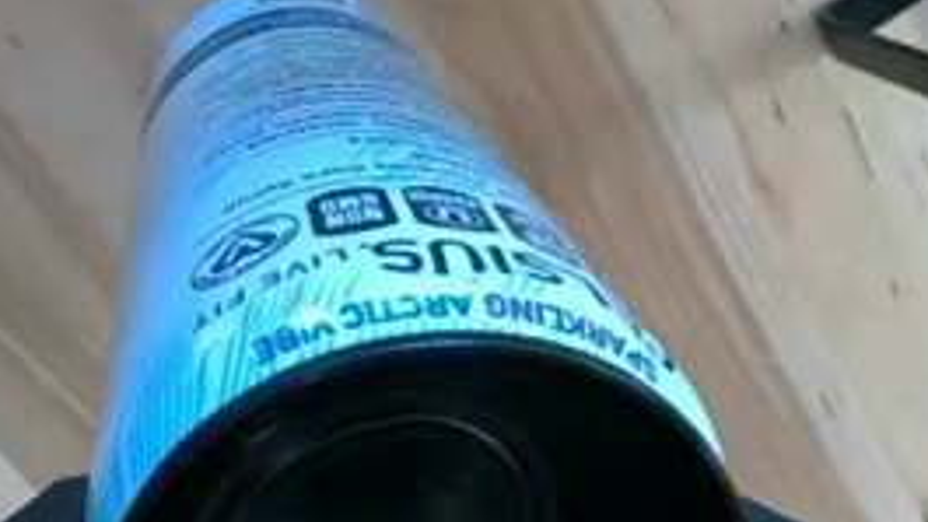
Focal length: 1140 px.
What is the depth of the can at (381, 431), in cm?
9.5
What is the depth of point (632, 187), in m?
0.257
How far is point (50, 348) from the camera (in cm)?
25.7
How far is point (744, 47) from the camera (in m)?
0.245
